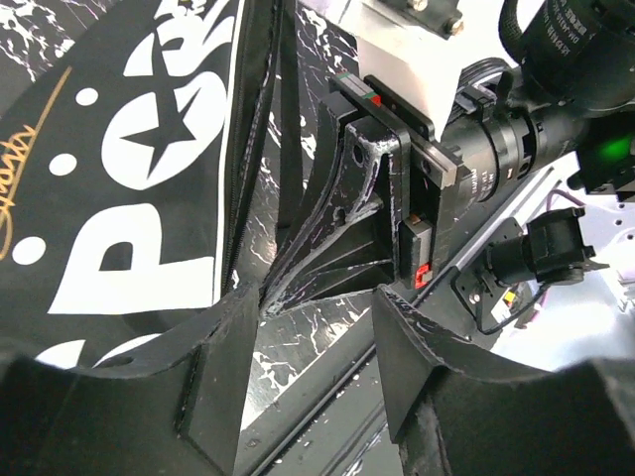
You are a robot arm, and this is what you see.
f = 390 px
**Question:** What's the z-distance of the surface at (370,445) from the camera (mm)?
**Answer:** 399 mm

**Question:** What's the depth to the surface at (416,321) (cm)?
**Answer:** 10.2 cm

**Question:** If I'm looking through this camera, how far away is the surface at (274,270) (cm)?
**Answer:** 21.0 cm

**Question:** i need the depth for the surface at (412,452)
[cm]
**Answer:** 8.4 cm

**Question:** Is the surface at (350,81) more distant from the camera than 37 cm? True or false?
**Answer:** false

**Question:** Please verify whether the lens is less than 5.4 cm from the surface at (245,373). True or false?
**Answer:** false

